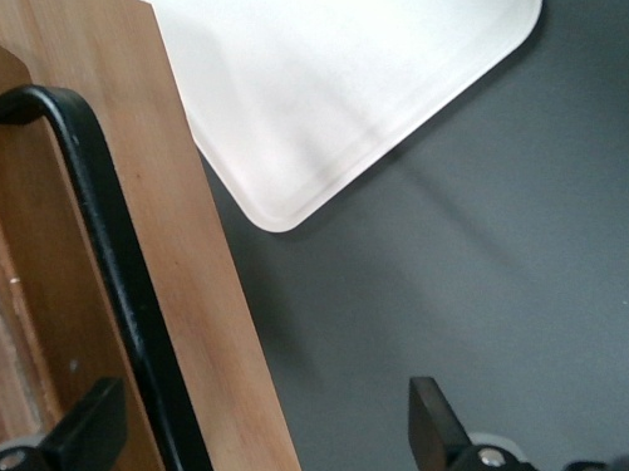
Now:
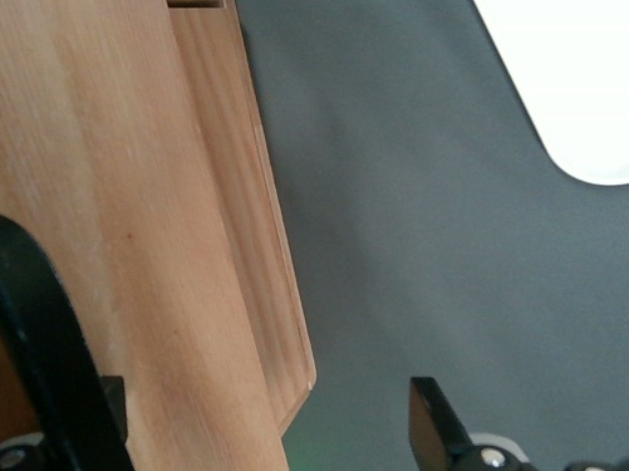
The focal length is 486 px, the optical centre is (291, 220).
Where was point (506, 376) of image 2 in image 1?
[282, 398]
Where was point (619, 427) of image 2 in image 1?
[363, 424]
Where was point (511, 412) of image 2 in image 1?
[295, 431]
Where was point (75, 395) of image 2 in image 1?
on the gripper
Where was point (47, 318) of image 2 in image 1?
on the gripper
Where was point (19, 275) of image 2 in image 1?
on the gripper
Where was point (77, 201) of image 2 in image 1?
out of view
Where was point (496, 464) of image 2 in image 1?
on the gripper
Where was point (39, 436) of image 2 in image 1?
on the gripper
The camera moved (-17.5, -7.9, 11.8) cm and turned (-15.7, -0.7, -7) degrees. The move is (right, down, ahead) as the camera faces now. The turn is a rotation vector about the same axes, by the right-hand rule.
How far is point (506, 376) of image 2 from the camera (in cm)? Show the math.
In image 1: (282, 398)
Lens distortion: small
Without the rotation = (282, 398) rotated by (15.7, 0.7, 7) degrees = (276, 256)
Parallax in x = 276 - 506 = -230 px
Pixels from centre = 276 - 291 = -15 px
Depth = (focal length * move right - pixels from centre * move ahead) / parallax = (486 * (-17.5) - (-15) * 11.8) / (-230) = (-8505 - (-177)) / (-230) = -8328 / (-230) = 36.2 cm
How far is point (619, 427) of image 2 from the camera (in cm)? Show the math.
In image 1: (363, 424)
Lens distortion: small
Without the rotation = (363, 424) rotated by (15.7, 0.7, 7) degrees = (348, 288)
Parallax in x = 348 - 619 = -271 px
Pixels from centre = 348 - 291 = 57 px
Depth = (focal length * move right - pixels from centre * move ahead) / parallax = (486 * (-17.5) - 57 * 11.8) / (-271) = (-8505 - 672.6) / (-271) = -9177.6 / (-271) = 33.9 cm
